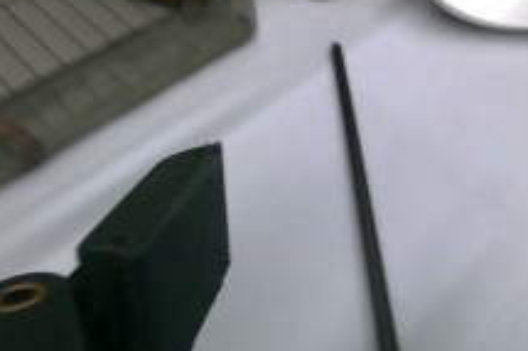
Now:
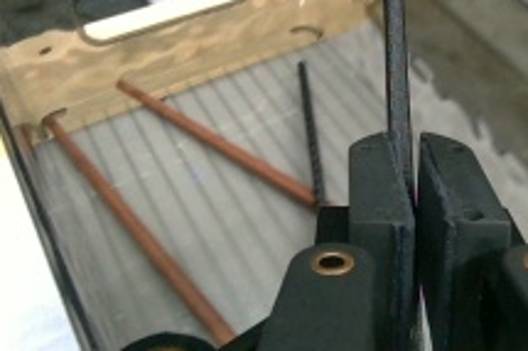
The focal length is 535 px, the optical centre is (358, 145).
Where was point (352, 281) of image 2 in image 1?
on the gripper
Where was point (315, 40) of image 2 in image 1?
out of view
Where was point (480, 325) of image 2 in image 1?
on the gripper
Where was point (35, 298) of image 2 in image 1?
out of view
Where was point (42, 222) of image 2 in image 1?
out of view
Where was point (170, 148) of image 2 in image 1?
out of view
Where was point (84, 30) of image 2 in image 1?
out of view
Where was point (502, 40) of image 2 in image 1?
out of view
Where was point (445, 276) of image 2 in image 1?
on the gripper
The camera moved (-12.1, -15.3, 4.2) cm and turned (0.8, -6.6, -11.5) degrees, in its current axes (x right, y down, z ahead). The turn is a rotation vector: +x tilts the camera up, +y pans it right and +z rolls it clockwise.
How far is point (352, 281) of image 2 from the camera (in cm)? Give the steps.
Match in image 1: it moves with the camera, so can't triangulate
Depth by eye ≈ 6.8 cm
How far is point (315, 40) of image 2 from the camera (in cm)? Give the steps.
Match in image 1: out of view, so can't triangulate
Depth by eye ≈ 29.6 cm
